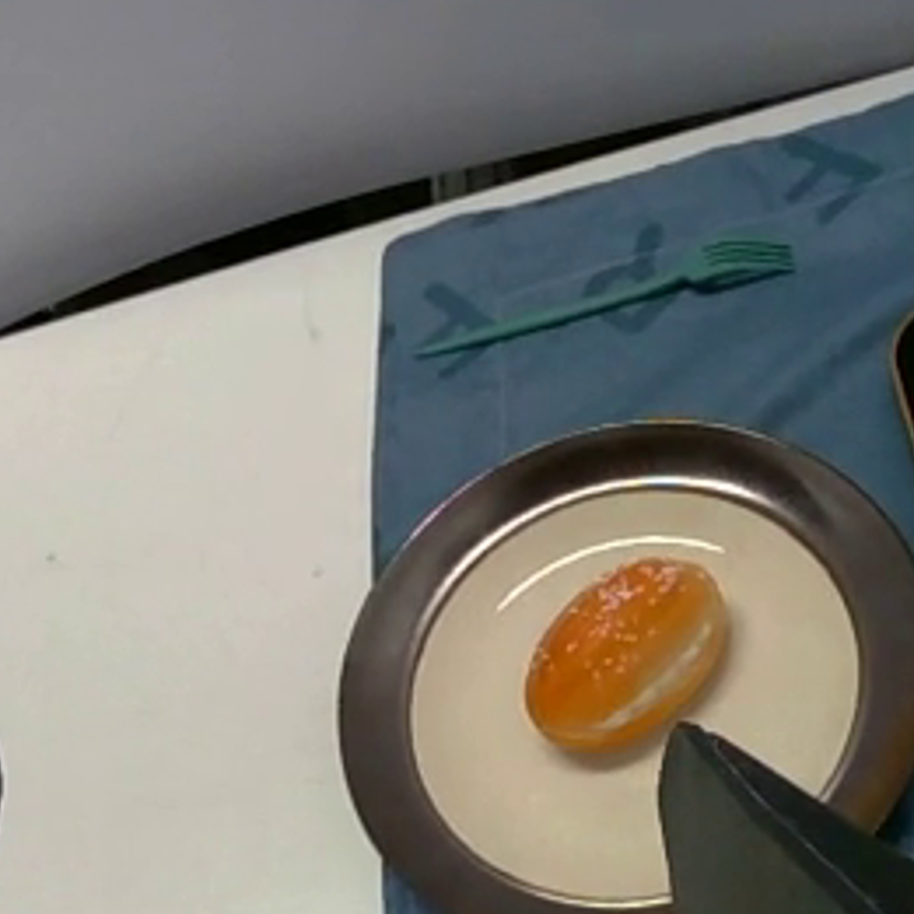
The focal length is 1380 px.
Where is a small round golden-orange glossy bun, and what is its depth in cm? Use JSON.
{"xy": [625, 653], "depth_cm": 48.8}
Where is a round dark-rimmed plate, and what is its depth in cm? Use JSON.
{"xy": [418, 593], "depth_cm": 56.7}
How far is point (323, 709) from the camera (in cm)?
58.6
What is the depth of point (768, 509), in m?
0.53
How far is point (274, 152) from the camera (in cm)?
72.5
